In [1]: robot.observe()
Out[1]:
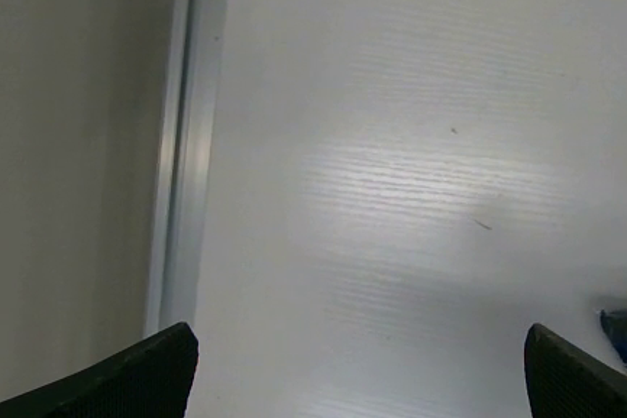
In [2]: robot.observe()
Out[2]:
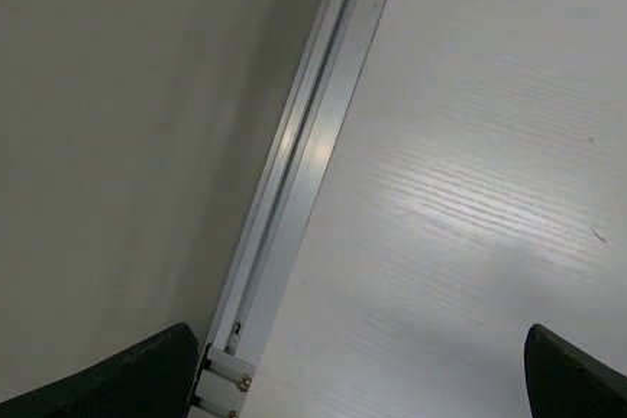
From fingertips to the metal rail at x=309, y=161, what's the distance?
Distance from the fingertips to the metal rail at x=309, y=161: 10.1 in.
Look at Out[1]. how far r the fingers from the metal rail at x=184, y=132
Distance from the fingertips to the metal rail at x=184, y=132: 10.7 in.
